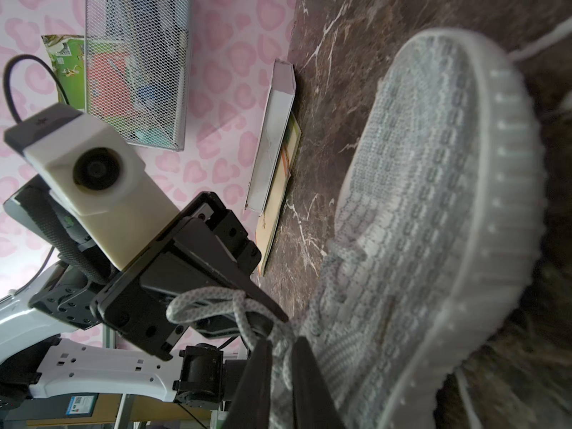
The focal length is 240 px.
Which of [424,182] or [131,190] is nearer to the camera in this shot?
[424,182]

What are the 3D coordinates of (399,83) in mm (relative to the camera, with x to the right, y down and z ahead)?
(49, -53, 107)

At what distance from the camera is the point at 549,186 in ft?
0.280

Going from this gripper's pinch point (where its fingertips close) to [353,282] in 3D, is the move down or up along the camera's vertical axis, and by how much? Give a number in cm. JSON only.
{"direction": "up", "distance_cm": 2.5}

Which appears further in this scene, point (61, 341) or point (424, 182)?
point (61, 341)

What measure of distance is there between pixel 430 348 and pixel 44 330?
14.02 inches

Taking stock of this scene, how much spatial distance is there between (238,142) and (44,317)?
1.727ft

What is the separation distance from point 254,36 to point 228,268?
655 millimetres

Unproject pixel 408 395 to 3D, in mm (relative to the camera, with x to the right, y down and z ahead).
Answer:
(46, 63, 92)

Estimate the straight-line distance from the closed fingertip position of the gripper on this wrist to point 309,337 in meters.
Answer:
0.016

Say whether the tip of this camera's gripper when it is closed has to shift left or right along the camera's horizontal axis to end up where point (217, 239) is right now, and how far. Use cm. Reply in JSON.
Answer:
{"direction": "left", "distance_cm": 3.7}

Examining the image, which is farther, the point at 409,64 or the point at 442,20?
the point at 442,20

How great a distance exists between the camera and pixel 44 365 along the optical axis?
1.042 feet

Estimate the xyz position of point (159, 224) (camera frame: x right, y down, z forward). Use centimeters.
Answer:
(-8.0, 0.6, 14.9)

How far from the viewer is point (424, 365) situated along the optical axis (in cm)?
9.0

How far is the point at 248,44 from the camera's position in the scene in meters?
0.605

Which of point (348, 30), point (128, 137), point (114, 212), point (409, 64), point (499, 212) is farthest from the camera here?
point (128, 137)

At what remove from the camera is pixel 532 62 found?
95 millimetres

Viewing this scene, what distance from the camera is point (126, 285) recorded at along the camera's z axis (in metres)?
0.125

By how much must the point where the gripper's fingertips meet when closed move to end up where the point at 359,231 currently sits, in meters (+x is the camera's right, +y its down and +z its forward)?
(0.037, -0.044, 0.019)

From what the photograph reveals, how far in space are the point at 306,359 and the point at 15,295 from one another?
31.5cm

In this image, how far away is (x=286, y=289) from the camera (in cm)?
36.4

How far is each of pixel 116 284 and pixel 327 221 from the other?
0.617 feet

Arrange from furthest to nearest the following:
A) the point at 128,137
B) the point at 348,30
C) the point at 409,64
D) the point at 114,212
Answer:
the point at 128,137 → the point at 348,30 → the point at 114,212 → the point at 409,64

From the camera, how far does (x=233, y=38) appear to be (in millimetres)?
595

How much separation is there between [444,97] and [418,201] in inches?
1.32

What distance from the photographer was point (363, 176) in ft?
0.401
